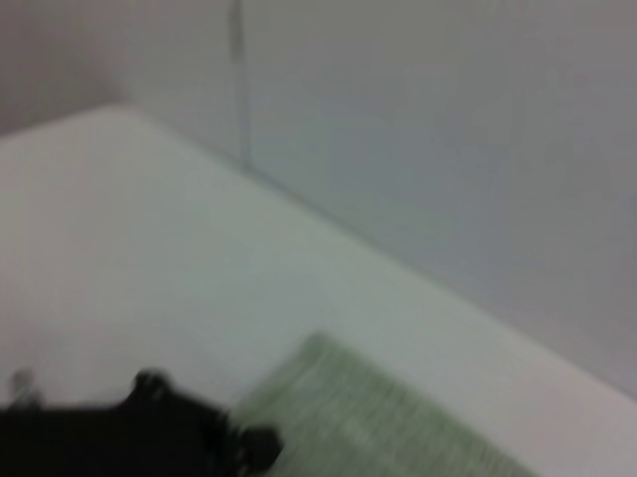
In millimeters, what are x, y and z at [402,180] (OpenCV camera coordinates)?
(55, -42, 425)

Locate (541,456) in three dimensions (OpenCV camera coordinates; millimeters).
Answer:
(123, 123, 346)

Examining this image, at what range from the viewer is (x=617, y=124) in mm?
306

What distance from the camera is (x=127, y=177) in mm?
535

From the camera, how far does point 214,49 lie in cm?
49.3

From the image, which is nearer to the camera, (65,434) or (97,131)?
(65,434)

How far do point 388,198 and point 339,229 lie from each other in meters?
0.07

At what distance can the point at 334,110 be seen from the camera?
0.44 metres

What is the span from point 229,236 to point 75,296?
0.12m

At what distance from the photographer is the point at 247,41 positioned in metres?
0.46

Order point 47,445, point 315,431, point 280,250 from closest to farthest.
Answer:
point 47,445 < point 315,431 < point 280,250

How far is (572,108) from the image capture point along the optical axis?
1.038ft

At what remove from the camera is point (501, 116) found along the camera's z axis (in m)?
0.35

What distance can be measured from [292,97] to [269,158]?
0.07 meters

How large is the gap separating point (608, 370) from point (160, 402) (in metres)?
0.28

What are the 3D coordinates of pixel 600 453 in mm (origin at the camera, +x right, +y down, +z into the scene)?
(159, 124, 351)

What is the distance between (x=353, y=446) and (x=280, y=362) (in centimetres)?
7.3

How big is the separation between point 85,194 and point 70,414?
29.8 cm

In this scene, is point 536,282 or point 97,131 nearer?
point 536,282

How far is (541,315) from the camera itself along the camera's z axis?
1.318 ft

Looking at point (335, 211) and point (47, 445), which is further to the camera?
point (335, 211)

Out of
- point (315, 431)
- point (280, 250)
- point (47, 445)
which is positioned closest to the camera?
point (47, 445)

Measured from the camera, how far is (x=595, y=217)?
0.34 m
